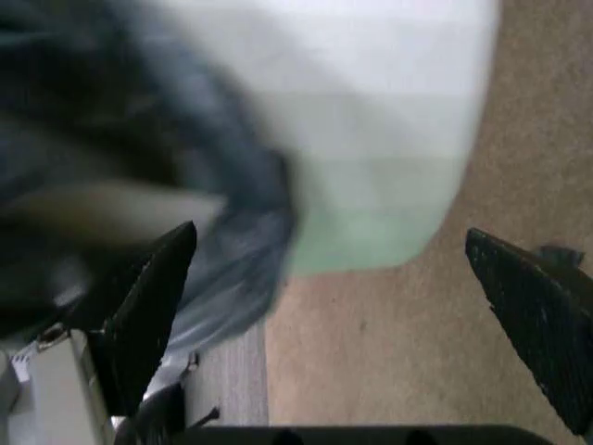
Q1. Roughly how much farther back than the spot at column 406, row 400 is the spot at column 328, row 410 (centimeters)?
A1. 13.5

Q2. Roughly how much farther back than the spot at column 549, row 123 is the spot at column 295, row 403 (centimeters)?
A2. 32.0

Q3. need distance the spot at column 431, row 335 to the spot at column 424, row 355
(Unit: centimeters)
A3. 2.3

Q4. Would the spot at column 424, row 355 be more than 79 centimeters from the camera in this shot?
A4. no

Q5. Please tell me the depth of the spot at column 424, row 370 as seen from the camera. (Unit: centimeters)
A5. 40.9

Q6. Looking at this photo, what's the depth of the spot at column 431, row 335 (centimeters)?
A6. 41.0

